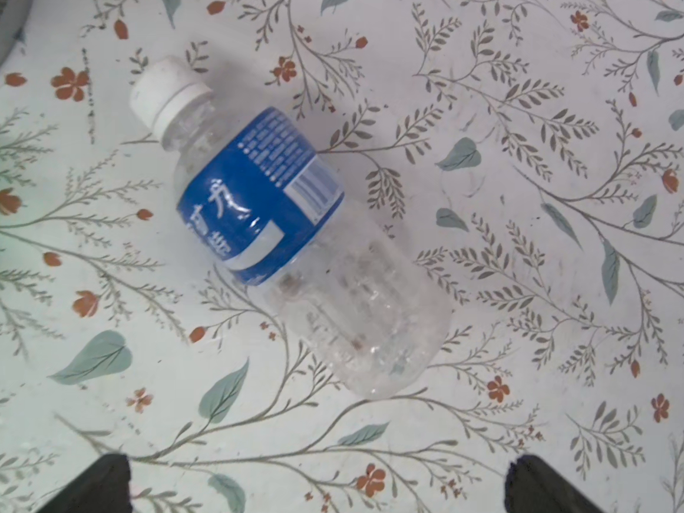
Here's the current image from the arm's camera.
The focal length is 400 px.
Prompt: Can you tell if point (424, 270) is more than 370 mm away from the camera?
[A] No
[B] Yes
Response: [A]

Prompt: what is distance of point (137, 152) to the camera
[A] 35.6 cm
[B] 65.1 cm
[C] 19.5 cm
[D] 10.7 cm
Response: [C]

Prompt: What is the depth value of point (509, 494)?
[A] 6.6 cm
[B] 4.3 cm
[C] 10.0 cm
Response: [C]

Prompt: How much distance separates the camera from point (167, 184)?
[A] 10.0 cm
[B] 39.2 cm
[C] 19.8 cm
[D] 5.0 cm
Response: [C]

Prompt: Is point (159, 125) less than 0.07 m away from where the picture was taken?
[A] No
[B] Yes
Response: [A]

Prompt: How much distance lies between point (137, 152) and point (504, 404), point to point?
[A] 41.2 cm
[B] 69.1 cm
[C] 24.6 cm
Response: [C]

